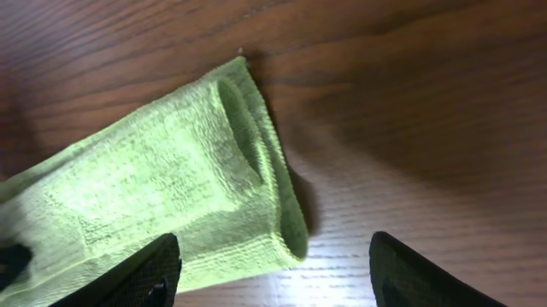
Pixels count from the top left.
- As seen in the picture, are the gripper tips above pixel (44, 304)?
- Yes.
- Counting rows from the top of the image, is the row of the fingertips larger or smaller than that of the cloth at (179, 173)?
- The row number is larger for the fingertips.
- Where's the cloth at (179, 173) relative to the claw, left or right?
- The cloth at (179, 173)? left.
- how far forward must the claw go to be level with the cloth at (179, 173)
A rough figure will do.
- Approximately 0.06 m.
